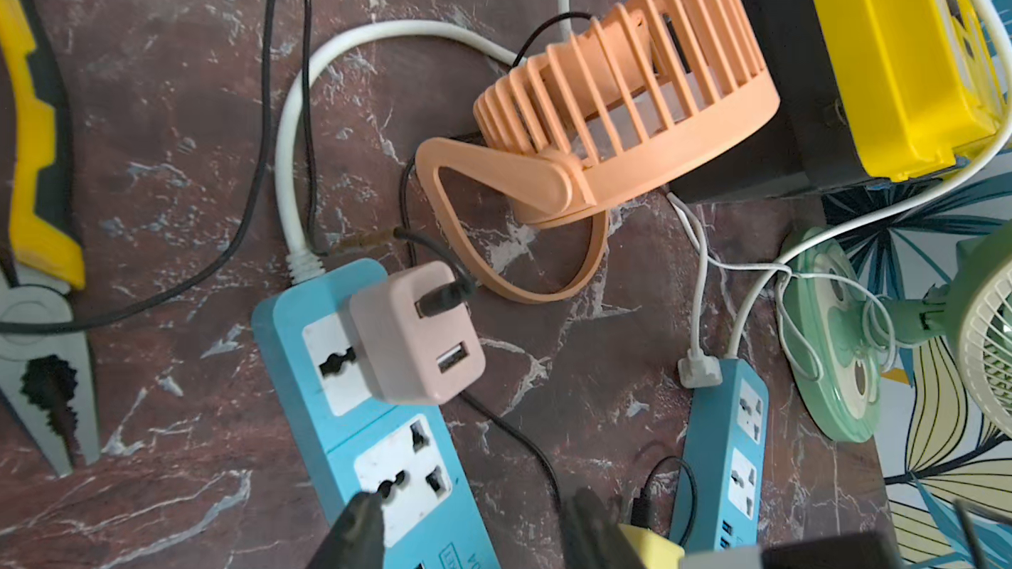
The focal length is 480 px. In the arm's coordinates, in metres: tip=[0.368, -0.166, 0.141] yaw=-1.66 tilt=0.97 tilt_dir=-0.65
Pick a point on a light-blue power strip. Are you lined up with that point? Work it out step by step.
Light-blue power strip: at (726, 430)
Spot straight below the gripper: (277, 456)
Error right in the picture ≈ 0.294 m
Error up in the picture ≈ -0.001 m
Picture right, in the arm's axes = (cos(yaw), sin(yaw)) = (cos(-1.66), sin(-1.66)) = (-0.089, -0.996)
Picture up, in the arm's axes = (-sin(yaw), cos(yaw)) = (0.996, -0.089)
Move = error right · picture right + error up · picture up = 0.294 · (-0.089, -0.996) + (-0.001) · (0.996, -0.089) = (-0.027, -0.293) m
New position = tip + move = (0.368, -0.166) + (-0.027, -0.293) = (0.341, -0.459) m
Length of the move = √((-0.027)² + (-0.293)²) = 0.294 m
Lined up (within 0.02 m)? 0.294 ≥ 0.02, so no
